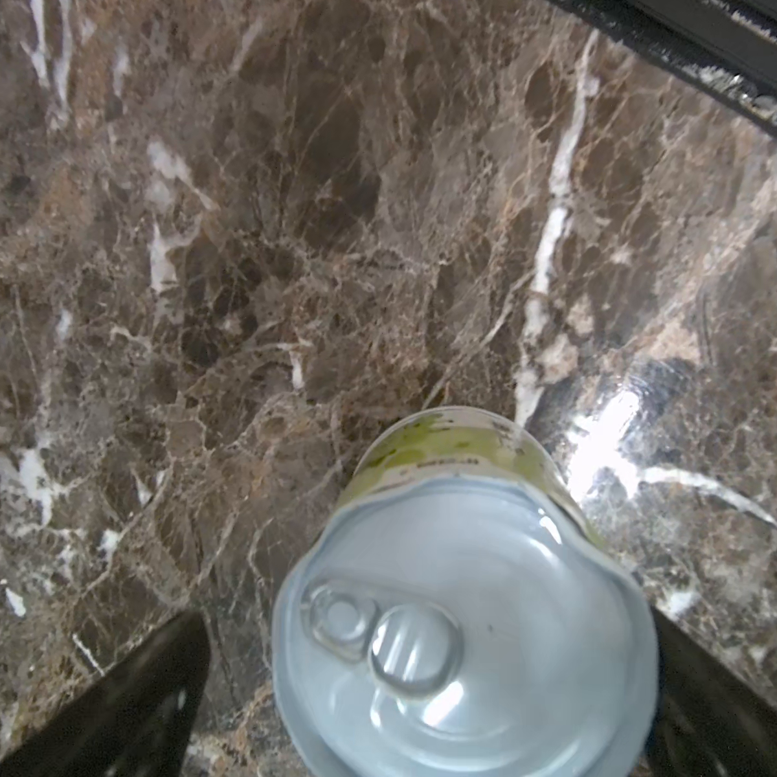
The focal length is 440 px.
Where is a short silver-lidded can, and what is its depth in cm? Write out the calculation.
Position in the image: (465, 645)
Endpoints: (280, 592), (640, 592)
Size in the image = 640 − 280 = 360 px
Physical size ≈ 6.5 cm
Depth = focal length × physical size ÷ size in the image = 440 × 6.5 ÷ 360 = 7.9 cm
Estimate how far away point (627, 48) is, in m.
0.12
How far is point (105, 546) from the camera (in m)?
0.16
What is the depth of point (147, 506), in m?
0.15
